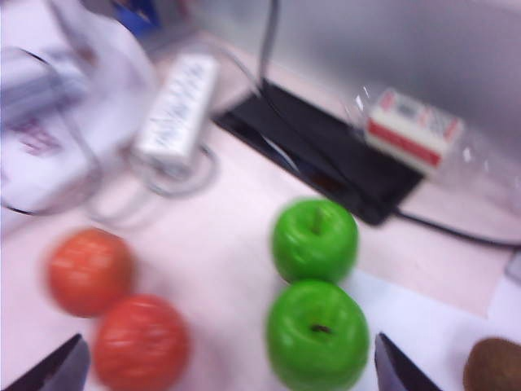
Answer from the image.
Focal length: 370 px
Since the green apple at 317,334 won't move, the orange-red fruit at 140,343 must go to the right in the image to meet it.
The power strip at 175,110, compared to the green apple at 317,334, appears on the left side in the image.
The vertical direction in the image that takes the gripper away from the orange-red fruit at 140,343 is up.
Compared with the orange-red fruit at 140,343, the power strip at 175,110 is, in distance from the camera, farther.
